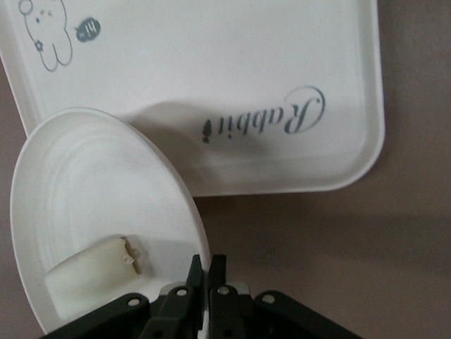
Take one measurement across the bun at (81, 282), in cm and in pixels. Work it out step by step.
True size ≈ 6.2 cm
Edge pixels: (51, 299), (132, 255)
Size in the image = √((132 - 51)² + (299 - 255)²) = 92 px
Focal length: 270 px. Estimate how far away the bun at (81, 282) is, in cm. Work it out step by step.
Distance = focal length · true size / size in the image = 270 · 6.2 / 92 = 18.2 cm
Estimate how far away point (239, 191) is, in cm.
20.0
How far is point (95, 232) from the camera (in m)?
0.211
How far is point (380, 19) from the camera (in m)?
0.145
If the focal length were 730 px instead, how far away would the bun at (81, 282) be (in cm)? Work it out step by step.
Distance = focal length · true size / size in the image = 730 · 6.2 / 92 = 49.2 cm
